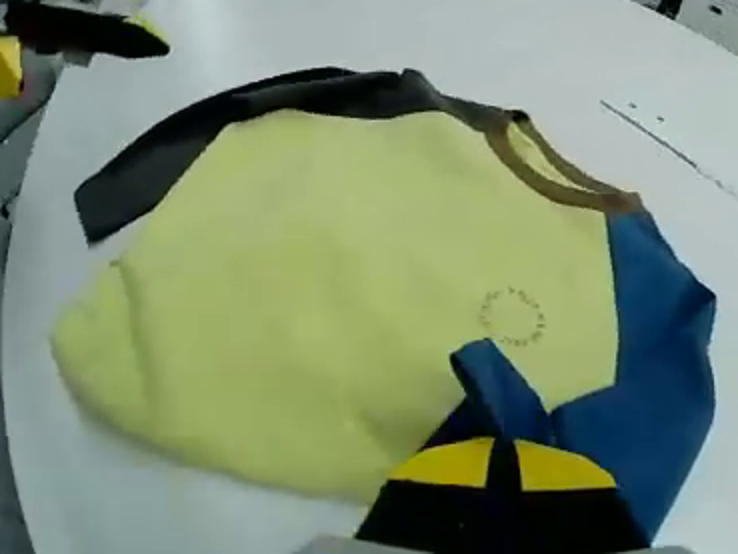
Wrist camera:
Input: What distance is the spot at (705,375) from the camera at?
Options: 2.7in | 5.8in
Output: 5.8in
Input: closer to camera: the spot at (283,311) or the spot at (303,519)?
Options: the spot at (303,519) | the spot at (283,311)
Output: the spot at (303,519)
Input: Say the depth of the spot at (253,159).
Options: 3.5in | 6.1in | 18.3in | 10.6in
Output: 10.6in
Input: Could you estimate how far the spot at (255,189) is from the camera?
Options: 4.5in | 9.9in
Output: 9.9in
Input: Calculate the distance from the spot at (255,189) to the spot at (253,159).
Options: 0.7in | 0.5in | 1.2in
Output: 1.2in
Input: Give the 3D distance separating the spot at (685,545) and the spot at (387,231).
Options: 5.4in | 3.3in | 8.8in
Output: 8.8in
